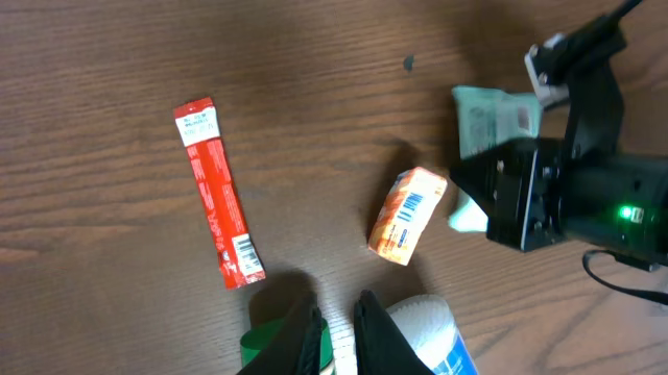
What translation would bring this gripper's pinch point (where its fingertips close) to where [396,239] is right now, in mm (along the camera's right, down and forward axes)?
(44, 4, 154)

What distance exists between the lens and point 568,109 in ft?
1.11

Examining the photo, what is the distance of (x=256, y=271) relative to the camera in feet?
0.91

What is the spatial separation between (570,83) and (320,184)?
190mm

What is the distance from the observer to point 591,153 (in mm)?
201

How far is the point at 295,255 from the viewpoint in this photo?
289 millimetres

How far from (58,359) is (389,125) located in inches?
12.88

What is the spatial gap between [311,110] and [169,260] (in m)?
0.17

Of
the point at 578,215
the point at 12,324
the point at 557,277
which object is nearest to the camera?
the point at 578,215

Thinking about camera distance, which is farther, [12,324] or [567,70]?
[12,324]

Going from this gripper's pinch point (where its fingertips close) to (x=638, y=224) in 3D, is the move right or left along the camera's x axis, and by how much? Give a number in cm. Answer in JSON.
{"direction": "right", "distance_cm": 15.0}

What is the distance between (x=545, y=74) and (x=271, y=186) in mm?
213

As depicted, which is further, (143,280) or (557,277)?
(557,277)

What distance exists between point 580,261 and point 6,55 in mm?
534

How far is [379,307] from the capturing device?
0.08 metres

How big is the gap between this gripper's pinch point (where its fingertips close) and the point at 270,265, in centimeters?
20.1

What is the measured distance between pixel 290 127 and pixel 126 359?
0.751 ft

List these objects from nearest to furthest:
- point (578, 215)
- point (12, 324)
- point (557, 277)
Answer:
1. point (578, 215)
2. point (12, 324)
3. point (557, 277)

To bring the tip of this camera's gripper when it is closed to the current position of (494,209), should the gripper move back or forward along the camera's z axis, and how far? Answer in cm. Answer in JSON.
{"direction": "forward", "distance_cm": 12.4}

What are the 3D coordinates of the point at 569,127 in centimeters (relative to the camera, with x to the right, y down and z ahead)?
(13.8, -3.6, 19.9)

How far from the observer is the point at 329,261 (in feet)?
0.96

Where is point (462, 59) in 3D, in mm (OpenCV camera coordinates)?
(121, -123, 324)

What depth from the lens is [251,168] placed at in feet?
0.95

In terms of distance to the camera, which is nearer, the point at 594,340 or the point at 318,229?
the point at 318,229

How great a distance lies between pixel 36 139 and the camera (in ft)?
0.87

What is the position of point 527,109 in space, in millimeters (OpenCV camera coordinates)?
(169, -70, 300)

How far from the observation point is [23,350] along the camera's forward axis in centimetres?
25.5
